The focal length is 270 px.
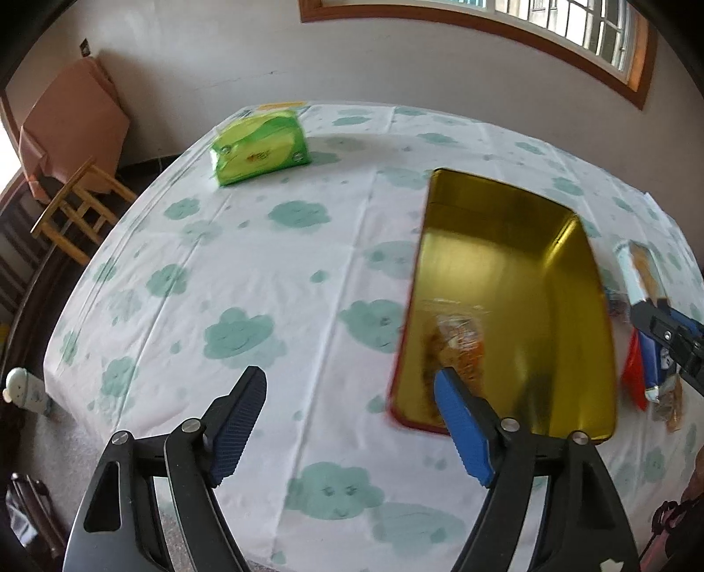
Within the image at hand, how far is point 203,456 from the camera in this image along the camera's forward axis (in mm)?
62

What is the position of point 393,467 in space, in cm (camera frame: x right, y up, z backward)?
(2.9, -11.4, -15.7)

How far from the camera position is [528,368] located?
0.18 meters

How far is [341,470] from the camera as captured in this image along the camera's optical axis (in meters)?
0.16

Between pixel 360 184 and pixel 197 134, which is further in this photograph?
pixel 197 134

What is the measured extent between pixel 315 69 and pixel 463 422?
133.3 cm

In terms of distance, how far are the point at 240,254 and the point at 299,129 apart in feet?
0.59

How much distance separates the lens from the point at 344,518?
0.457ft

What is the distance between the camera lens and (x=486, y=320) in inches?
8.18

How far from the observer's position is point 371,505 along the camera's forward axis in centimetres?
14.4

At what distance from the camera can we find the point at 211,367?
7.86 inches

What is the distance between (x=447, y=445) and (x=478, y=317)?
4.21 inches

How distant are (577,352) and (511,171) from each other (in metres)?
0.28

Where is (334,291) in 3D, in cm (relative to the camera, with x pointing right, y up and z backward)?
(-1.4, 0.7, -23.1)

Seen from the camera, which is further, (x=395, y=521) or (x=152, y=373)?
(x=152, y=373)

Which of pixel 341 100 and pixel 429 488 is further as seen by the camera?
pixel 341 100

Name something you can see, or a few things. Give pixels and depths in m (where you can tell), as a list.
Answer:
- snack bag [458, 339]: 0.201 m
- cracker pack [638, 273]
- wooden chair [66, 247]
- tin [506, 273]: 0.231 m
- green tissue pack [260, 150]: 0.299 m

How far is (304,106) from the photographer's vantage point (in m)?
0.47
